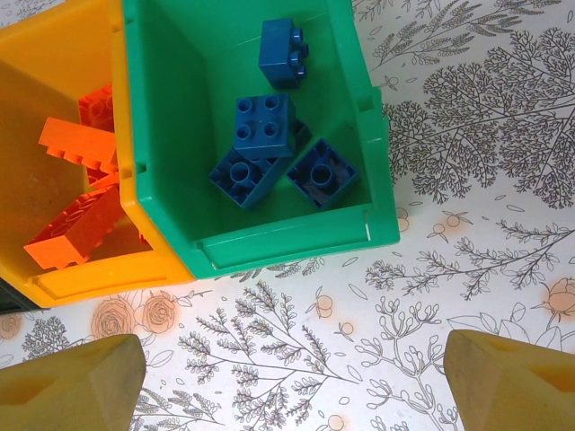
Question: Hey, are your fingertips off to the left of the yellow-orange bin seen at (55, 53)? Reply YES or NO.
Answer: NO.

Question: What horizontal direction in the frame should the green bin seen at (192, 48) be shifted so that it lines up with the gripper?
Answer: right

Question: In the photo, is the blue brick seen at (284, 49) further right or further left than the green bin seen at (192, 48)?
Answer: right

